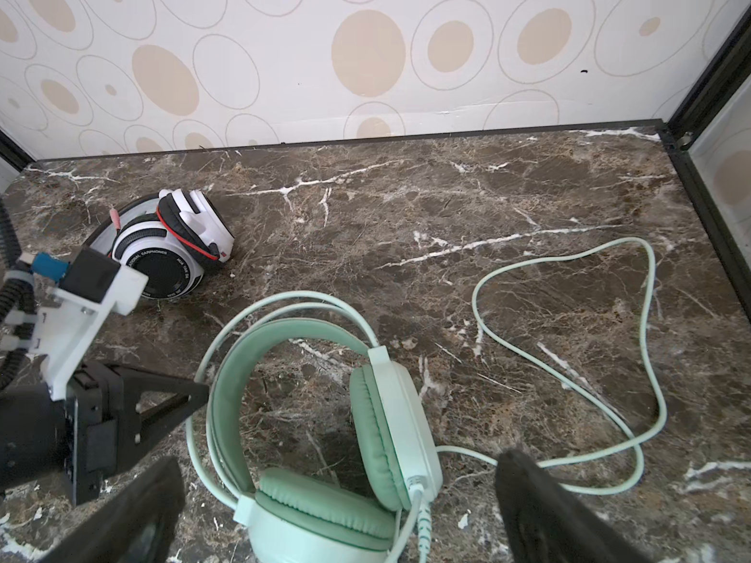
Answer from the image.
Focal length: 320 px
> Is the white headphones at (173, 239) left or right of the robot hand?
left
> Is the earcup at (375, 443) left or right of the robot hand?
right
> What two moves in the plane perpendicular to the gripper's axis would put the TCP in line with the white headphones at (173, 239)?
0.187 m to the left, then 0.035 m down
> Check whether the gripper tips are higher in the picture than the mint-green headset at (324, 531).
yes
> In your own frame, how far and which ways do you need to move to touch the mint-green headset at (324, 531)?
0.009 m to the left, then 0.125 m down, then 0.050 m forward
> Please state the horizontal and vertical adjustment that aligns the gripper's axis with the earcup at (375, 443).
0.024 m to the right, then 0.094 m down
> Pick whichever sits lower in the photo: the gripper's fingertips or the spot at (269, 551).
the spot at (269, 551)
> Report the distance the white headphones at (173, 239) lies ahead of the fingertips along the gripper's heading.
0.291 m
